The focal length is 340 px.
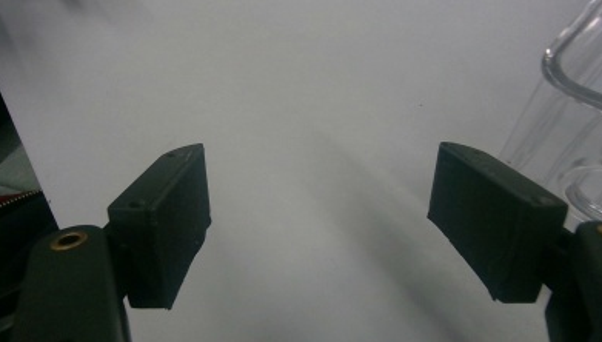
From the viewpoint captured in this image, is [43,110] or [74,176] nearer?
[74,176]

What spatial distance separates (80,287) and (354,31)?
18.2cm

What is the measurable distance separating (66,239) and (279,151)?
4.39 inches

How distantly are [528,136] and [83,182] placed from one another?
9.36 inches

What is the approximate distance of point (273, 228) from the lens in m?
0.15

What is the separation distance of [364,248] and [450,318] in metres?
0.04

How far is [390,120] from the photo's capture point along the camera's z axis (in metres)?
0.16

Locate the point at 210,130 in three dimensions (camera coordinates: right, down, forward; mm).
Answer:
(-52, -23, 190)

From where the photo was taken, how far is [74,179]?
0.20 m

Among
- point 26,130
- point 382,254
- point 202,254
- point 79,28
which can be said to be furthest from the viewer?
point 79,28

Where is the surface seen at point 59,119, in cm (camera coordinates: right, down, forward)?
(-17.2, -3.7, 23.4)

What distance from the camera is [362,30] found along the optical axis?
0.19m

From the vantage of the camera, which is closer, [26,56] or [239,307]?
[239,307]

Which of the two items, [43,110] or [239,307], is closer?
[239,307]

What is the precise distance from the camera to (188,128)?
0.643 ft

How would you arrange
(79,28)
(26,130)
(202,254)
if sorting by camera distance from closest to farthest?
(202,254)
(26,130)
(79,28)

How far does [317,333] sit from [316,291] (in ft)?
0.05

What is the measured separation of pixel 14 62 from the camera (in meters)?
0.28

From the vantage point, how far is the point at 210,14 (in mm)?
234

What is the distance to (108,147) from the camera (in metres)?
0.21

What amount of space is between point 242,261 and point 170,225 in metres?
0.08

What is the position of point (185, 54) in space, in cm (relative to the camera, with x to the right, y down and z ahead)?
(-7.8, -7.8, 22.4)

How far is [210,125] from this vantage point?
19.2 cm
